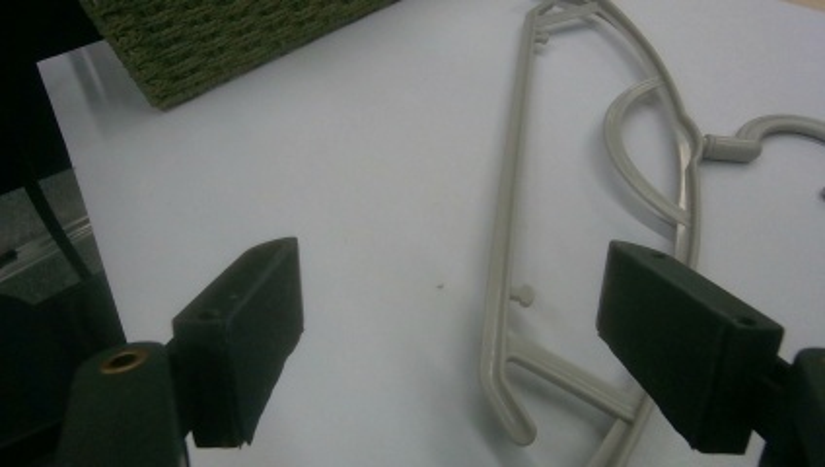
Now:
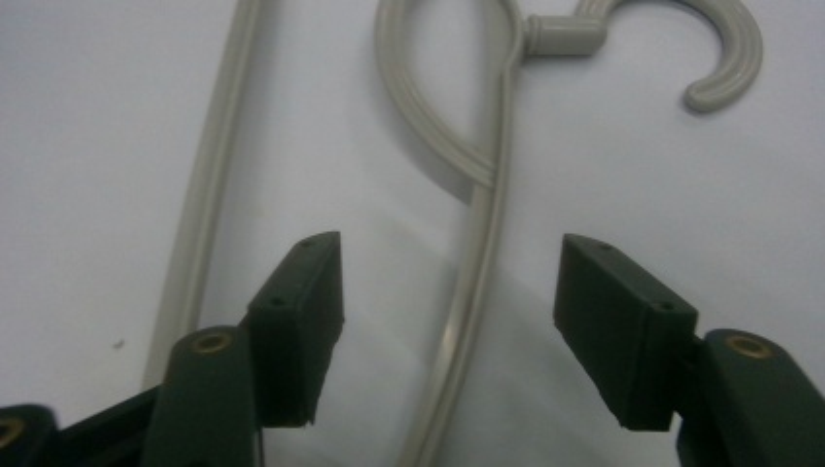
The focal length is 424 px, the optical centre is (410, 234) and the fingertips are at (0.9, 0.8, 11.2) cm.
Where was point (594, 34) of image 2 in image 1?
[752, 149]
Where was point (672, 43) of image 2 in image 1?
[810, 162]
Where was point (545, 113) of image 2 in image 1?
[718, 193]
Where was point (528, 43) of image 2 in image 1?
[705, 151]
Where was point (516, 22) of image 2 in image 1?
[698, 137]
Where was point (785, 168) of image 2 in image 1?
out of view
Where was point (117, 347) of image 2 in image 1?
[439, 287]
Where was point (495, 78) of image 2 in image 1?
[683, 168]
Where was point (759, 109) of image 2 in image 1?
out of view
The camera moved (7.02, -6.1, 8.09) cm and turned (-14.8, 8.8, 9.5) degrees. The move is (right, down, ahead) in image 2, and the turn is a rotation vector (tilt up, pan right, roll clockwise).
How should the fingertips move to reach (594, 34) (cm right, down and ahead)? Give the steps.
Match in image 1: (752, 149)
Lens distortion: too large to triangulate
Depth by eye ≈ 14.4 cm
Right of the camera = (x - centre x) · depth / focal length = (594 - 410) · 14.4 / 424 = 6.2 cm
Down from the camera = (y - centre y) · depth / focal length = (34 - 234) · 14.4 / 424 = -6.8 cm
From the fingertips = (right, down, depth) - fingertips = (6.2, -6.8, 14.4) - (0.9, 0.8, 11.2) = (5.3, -7.6, 3.2) cm
Between the fingers? no
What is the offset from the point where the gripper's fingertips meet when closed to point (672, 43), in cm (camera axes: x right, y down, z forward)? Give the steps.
Match in image 1: (810, 162)
Lens distortion: small
Corrected for the turn = (810, 162) rotated by (14.8, -8.8, -9.5) degrees = (707, -2)
Parallax in y = -2 - 43 = -45 px
Pixels from centre = -2 - 234 = -236 px
Depth = (focal length · move down - pixels from centre · move ahead) / parallax = (424 · (-6.1) - (-236) · 8.09) / (-45) = (-2586.4 - (-1909.24)) / (-45) = -677.16 / (-45) = 15.0 cm
Right of the camera = (x - centre x) · depth / focal length = (672 - 410) · 15.0 / 424 = 9.3 cm
Down from the camera = (y - centre y) · depth / focal length = (43 - 234) · 15.0 / 424 = -6.8 cm
From the fingertips = (right, down, depth) - fingertips = (9.3, -6.8, 15.0) - (0.9, 0.8, 11.2) = (8.4, -7.6, 3.8) cm
Between the fingers? no
